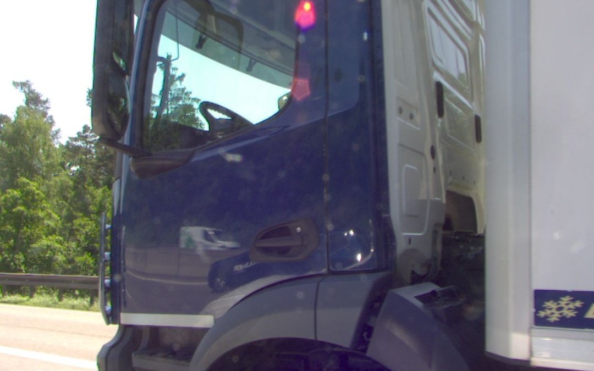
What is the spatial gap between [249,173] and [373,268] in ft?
2.06

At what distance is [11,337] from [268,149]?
835 centimetres

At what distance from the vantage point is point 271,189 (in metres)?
2.07

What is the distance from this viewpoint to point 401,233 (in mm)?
1778

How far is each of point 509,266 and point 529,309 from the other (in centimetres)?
28

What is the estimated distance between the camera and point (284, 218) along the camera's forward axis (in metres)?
2.02

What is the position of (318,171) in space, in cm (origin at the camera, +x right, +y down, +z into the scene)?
(8, -5, 196)

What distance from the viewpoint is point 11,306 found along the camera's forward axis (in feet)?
43.5

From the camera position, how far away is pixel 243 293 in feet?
6.84

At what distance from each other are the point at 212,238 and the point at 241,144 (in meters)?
0.39

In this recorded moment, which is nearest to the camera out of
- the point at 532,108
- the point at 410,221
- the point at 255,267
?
the point at 532,108

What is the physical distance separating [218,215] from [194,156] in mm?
300

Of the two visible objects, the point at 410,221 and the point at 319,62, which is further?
the point at 319,62

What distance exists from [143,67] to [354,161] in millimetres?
888

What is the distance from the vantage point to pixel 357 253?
73.4 inches

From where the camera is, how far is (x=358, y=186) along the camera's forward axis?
1.88 m

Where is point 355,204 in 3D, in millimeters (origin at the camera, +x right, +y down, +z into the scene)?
(205, 64, 1908)

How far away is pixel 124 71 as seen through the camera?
206 cm

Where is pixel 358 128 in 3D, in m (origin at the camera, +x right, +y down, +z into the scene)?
(0.21, -0.19, 1.91)

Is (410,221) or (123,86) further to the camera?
(123,86)

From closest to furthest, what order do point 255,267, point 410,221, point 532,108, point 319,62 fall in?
point 532,108 < point 410,221 < point 319,62 < point 255,267

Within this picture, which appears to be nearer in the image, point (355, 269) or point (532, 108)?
point (532, 108)

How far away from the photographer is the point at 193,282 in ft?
7.30
